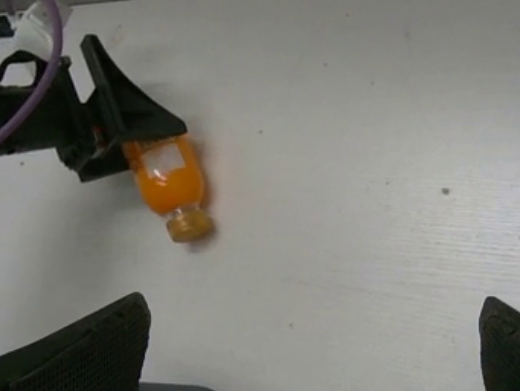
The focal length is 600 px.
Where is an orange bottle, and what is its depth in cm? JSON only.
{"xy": [165, 165], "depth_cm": 58.2}
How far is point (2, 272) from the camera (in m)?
0.735
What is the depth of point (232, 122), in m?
0.635
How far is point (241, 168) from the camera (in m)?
0.619
